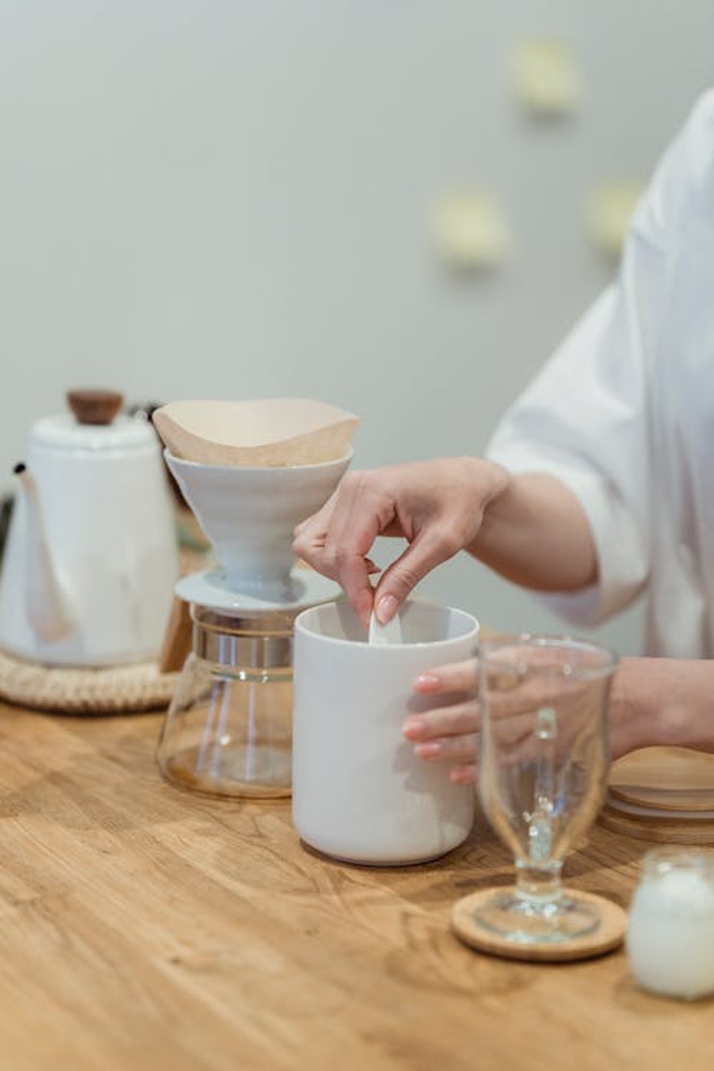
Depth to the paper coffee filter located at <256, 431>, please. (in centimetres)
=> Approx. 157 centimetres
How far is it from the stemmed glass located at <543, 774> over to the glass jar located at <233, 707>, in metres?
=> Approx. 0.31 metres
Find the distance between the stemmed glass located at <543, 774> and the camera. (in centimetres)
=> Approx. 128 centimetres
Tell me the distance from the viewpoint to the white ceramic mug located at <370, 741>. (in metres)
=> Approx. 1.37 metres
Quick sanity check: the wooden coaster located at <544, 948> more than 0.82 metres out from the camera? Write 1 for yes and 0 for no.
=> 1
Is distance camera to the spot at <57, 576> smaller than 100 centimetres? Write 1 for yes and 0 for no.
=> 0
